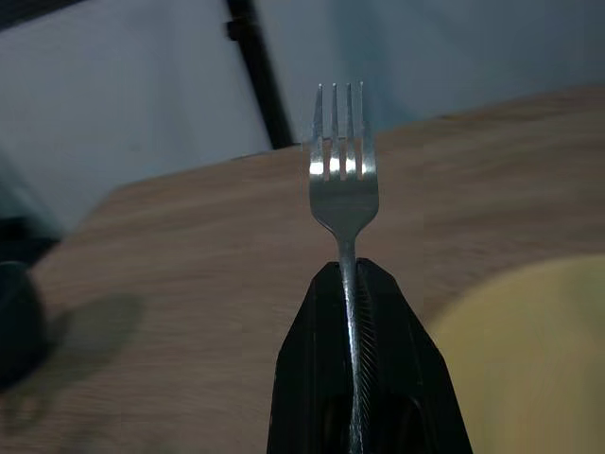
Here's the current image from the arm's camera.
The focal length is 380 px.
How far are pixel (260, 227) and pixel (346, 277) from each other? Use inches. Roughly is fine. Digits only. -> 10
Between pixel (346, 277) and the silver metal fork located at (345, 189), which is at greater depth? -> silver metal fork located at (345, 189)
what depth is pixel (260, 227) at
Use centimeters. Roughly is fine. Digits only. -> 36
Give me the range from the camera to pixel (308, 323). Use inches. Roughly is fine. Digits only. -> 3
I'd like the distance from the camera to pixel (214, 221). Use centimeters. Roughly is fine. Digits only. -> 39
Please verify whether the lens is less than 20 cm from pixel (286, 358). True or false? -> true
